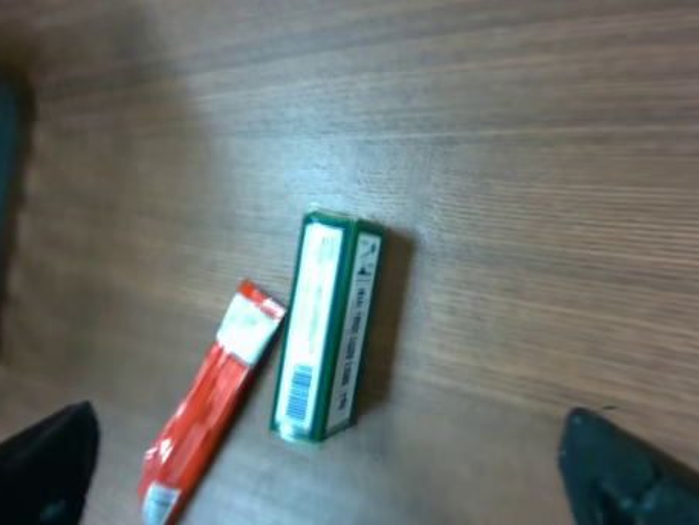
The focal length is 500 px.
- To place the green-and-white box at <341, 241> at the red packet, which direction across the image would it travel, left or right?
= left
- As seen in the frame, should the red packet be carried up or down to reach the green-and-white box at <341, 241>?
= up
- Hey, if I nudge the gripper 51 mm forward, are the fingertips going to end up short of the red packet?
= yes
